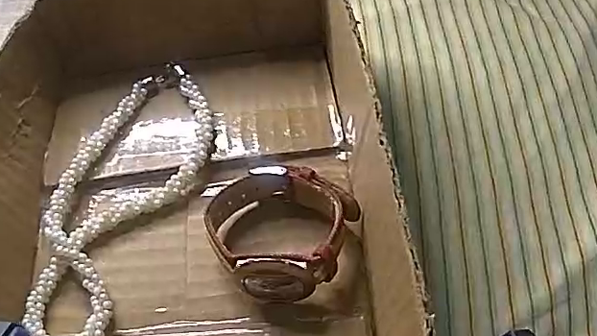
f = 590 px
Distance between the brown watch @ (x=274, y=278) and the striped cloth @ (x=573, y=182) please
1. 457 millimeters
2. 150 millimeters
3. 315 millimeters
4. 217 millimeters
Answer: 2
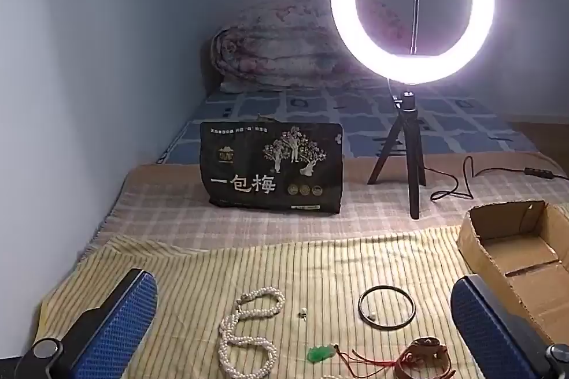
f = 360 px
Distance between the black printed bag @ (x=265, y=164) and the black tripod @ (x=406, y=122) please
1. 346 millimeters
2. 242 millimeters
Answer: 2
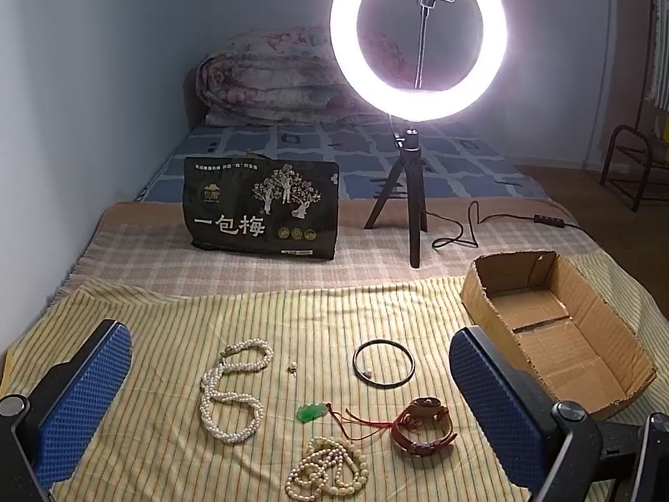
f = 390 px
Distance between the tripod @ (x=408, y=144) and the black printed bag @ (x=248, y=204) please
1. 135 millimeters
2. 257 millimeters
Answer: 2
